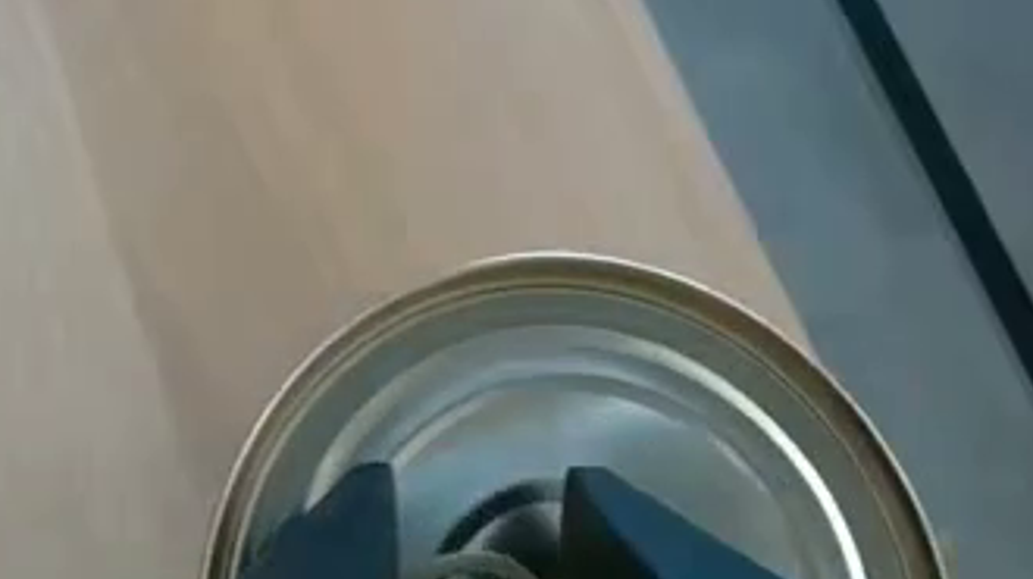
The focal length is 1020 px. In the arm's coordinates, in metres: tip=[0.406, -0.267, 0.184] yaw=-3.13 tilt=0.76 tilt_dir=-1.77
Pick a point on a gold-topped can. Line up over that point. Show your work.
Gold-topped can: at (721, 433)
Where the gripper would land: (439, 572)
Offset right in the picture: about 0.023 m
Offset up in the picture: about 0.011 m
Picture right, in the arm's axes = (cos(yaw), sin(yaw)) = (cos(-3.13), sin(-3.13)) = (-1.000, -0.012)
Picture up, in the arm's axes = (-sin(yaw), cos(yaw)) = (0.012, -1.000)
Move = offset right * picture right + offset up * picture up = 0.023 * (-1.000, -0.012) + 0.011 * (0.012, -1.000) = (-0.023, -0.011) m
New position = tip + move = (0.406, -0.267) + (-0.023, -0.011) = (0.383, -0.278) m
Length of the move = sqrt((-0.023)^2 + (-0.011)^2) = 0.025 m
Already lined up (within 0.02 m)? 0.025 >= 0.02, so no
